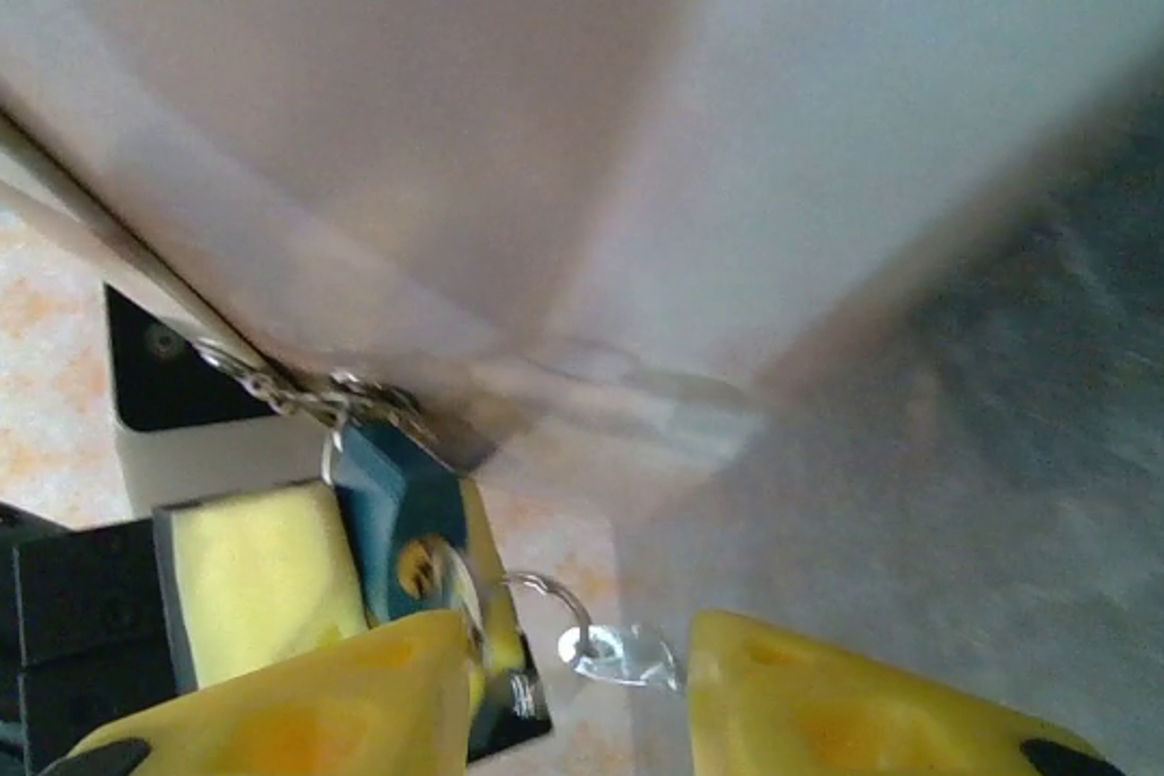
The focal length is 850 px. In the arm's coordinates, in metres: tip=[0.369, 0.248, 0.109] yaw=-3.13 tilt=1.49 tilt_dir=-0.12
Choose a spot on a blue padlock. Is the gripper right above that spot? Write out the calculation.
Blue padlock: at (395, 524)
Where the gripper would land: right of the picture
Error right in the picture ≈ -0.023 m
Error up in the picture ≈ 0.003 m
Picture right, in the arm's axes = (cos(yaw), sin(yaw)) = (cos(-3.13), sin(-3.13)) = (-1.000, -0.012)
Picture up, in the arm's axes = (-sin(yaw), cos(yaw)) = (0.012, -1.000)
Move = error right * picture right + error up * picture up = -0.023 * (-1.000, -0.012) + 0.003 * (0.012, -1.000) = (0.023, -0.003) m
Goal = tip + move = (0.369, 0.248) + (0.023, -0.003) = (0.392, 0.245) m
Length of the move = sqrt(0.023^2 + (-0.003)^2) = 0.023 m
Lined up (within 0.02 m)? 0.023 >= 0.02, so no
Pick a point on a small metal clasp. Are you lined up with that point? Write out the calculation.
Small metal clasp: at (333, 449)
Where the gripper would land: right of the picture
Error right in the picture ≈ -0.042 m
Error up in the picture ≈ 0.005 m
Picture right, in the arm's axes = (cos(yaw), sin(yaw)) = (cos(-3.13), sin(-3.13)) = (-1.000, -0.012)
Picture up, in the arm's axes = (-sin(yaw), cos(yaw)) = (0.012, -1.000)
Move = error right * picture right + error up * picture up = -0.042 * (-1.000, -0.012) + 0.005 * (0.012, -1.000) = (0.042, -0.004) m
Goal = tip + move = (0.369, 0.248) + (0.042, -0.004) = (0.411, 0.244) m
Length of the move = sqrt(0.042^2 + (-0.004)^2) = 0.042 m
Lined up (within 0.02 m)? 0.042 >= 0.02, so no
